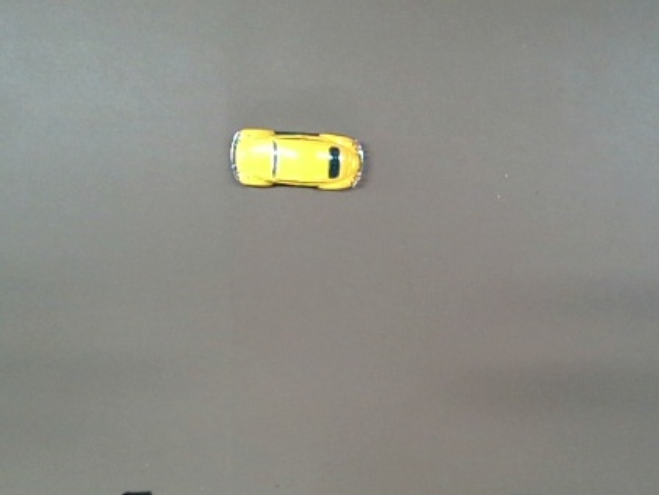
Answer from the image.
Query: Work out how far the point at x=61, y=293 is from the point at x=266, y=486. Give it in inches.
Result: About 10.5 in apart.
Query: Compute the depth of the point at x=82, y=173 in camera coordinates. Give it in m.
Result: About 0.559 m.
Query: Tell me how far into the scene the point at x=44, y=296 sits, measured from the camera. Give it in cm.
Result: 57.8 cm from the camera.
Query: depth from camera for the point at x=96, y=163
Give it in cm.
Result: Its depth is about 55.7 cm.
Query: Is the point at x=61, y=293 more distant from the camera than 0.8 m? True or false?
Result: False
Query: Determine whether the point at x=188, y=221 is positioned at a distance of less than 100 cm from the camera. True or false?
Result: True
